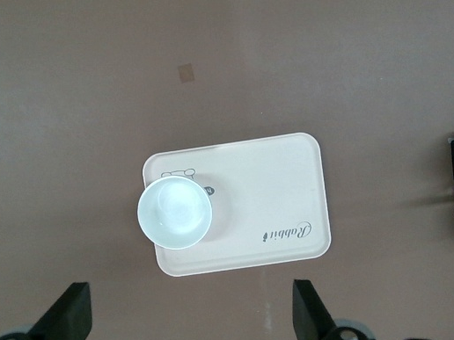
Looking through the camera, the tray at (263, 183) is about 58.7 cm away.
The white bowl at (173, 205) is approximately 11.8 cm in width.
The distance from the camera to the white bowl at (173, 205) is 58.0 cm.
